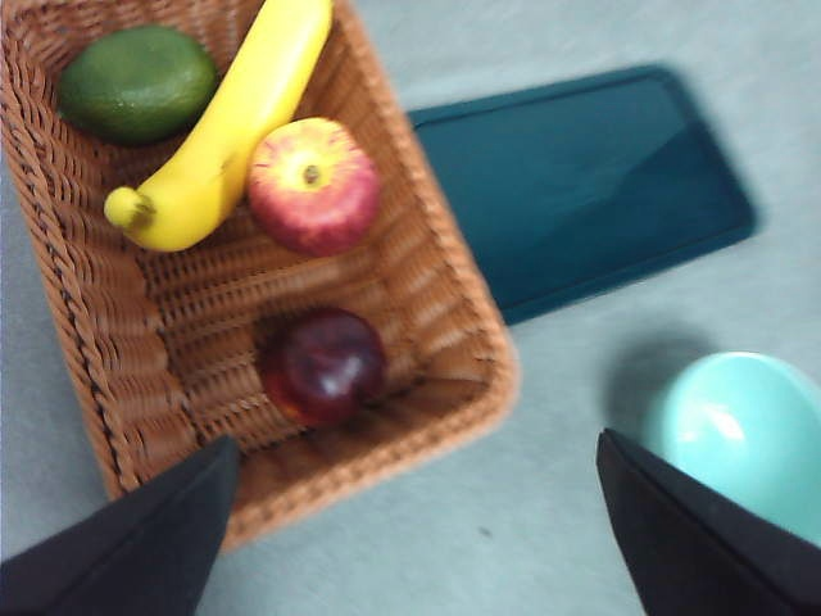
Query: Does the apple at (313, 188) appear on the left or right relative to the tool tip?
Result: left
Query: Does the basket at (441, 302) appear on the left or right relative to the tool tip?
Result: right
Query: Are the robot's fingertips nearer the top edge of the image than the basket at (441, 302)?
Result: no
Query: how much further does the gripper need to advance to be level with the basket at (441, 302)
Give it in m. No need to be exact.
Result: 0.20 meters
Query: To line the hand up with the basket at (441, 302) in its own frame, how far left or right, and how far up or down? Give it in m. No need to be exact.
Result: 0.01 meters to the right; 0.04 meters down
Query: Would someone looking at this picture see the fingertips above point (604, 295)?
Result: no
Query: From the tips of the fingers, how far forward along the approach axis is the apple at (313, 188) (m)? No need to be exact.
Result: 0.19 meters
